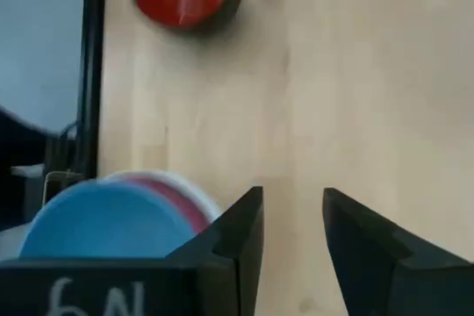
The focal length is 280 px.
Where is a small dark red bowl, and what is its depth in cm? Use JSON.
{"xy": [191, 16], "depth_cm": 25.8}
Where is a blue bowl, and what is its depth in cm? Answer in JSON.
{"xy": [104, 220], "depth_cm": 23.5}
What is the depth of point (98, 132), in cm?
33.6
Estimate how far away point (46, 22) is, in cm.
36.9
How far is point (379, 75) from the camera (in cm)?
28.3
